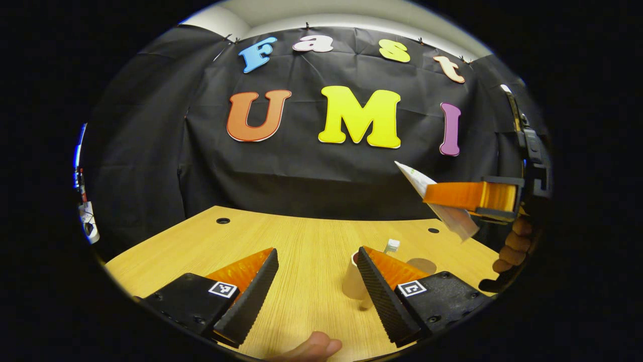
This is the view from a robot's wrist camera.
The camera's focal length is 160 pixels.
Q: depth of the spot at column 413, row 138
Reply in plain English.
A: The spot at column 413, row 138 sits about 59.1 cm away.
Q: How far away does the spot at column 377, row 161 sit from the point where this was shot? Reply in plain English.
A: It's 60.5 cm away.
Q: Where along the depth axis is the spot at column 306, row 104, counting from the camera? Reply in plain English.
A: 58.8 cm or so.
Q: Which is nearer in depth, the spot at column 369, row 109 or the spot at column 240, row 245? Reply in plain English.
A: It's the spot at column 240, row 245.
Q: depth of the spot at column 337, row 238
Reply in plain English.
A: Somewhere near 46.3 cm.
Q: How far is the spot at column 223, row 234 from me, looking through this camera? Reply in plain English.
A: Close to 39.0 cm.
